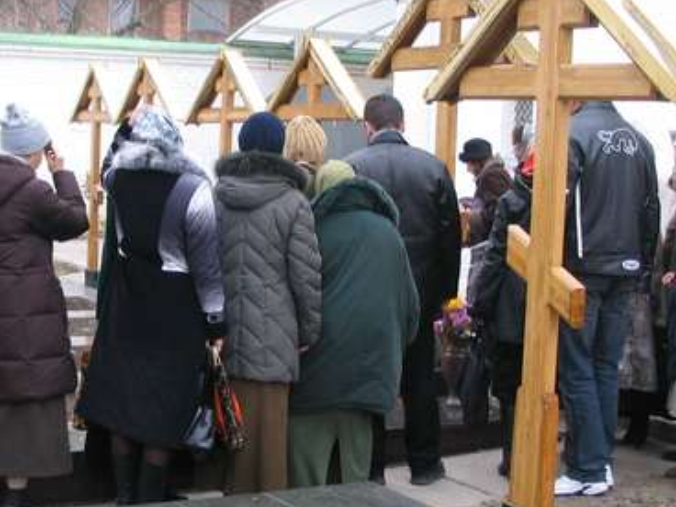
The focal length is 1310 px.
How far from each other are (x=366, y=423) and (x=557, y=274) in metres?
1.26

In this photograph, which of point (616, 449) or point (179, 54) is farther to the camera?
point (179, 54)

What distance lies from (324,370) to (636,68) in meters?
1.84

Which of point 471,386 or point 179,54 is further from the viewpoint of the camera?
point 179,54

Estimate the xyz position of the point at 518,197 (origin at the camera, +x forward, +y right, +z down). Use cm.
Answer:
(610, 82, -26)

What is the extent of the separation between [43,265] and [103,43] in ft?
45.8

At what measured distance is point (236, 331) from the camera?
5.44 meters

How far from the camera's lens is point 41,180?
18.2 feet

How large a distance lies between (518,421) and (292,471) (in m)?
1.07

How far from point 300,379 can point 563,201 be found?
137cm

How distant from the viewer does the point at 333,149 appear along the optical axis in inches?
776

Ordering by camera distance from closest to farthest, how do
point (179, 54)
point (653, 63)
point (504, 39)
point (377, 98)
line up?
point (653, 63) → point (504, 39) → point (377, 98) → point (179, 54)

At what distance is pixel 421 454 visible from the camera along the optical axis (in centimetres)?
659

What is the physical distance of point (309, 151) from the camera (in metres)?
5.86

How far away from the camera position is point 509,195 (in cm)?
613

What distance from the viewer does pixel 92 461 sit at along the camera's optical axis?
5936 mm

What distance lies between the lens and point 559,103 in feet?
16.3

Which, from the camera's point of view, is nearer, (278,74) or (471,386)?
(471,386)

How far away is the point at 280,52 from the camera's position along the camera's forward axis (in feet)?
66.6

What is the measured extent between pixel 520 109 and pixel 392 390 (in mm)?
10242

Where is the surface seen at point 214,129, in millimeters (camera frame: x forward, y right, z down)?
(20331, -1927, -1930)

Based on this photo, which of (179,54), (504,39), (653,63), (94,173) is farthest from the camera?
(179,54)

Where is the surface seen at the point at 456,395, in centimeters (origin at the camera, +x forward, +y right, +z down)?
(749, 66, 80)
